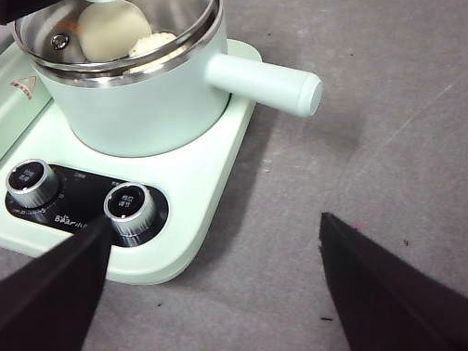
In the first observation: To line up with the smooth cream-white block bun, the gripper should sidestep left.
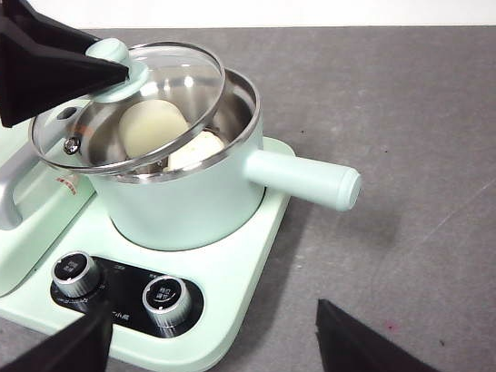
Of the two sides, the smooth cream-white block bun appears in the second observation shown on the left.
